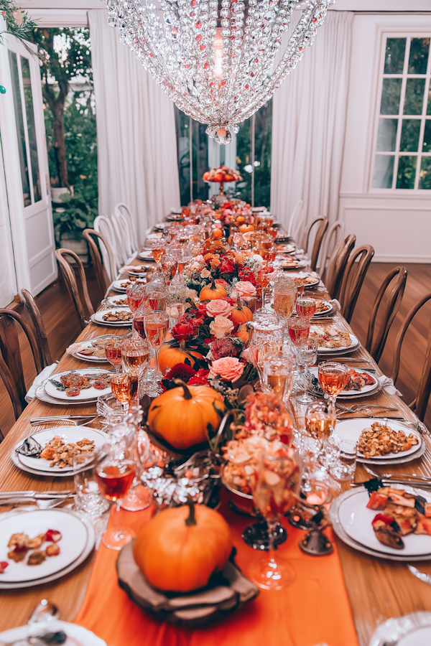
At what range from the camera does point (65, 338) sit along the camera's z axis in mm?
4297

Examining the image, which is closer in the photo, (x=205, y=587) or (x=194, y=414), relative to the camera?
(x=205, y=587)

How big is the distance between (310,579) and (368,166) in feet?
20.7

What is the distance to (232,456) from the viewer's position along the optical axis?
93 centimetres

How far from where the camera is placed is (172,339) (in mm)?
1632

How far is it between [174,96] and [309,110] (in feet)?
10.4

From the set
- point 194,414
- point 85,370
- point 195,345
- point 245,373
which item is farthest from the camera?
point 85,370

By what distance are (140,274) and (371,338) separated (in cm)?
134

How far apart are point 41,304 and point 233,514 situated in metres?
4.46

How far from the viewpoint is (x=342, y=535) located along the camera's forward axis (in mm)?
991

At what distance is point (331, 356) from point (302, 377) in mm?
317

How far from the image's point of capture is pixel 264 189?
7066mm

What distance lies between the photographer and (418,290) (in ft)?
18.2

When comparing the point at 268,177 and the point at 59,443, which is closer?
the point at 59,443

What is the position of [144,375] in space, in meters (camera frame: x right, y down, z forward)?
(-0.22, 0.16, 1.68)

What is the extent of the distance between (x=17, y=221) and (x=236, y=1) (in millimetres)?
2891

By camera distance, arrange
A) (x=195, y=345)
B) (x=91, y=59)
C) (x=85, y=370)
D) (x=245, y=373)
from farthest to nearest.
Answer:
(x=91, y=59), (x=85, y=370), (x=195, y=345), (x=245, y=373)

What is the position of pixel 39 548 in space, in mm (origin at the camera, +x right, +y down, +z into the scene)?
(-308, 394, 947)

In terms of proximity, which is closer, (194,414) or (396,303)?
(194,414)

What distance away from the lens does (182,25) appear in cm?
302

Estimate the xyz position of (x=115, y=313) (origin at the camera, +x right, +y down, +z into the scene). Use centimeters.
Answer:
(-44, -4, 239)

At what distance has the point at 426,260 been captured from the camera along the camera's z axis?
6730mm

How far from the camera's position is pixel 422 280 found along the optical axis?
594cm
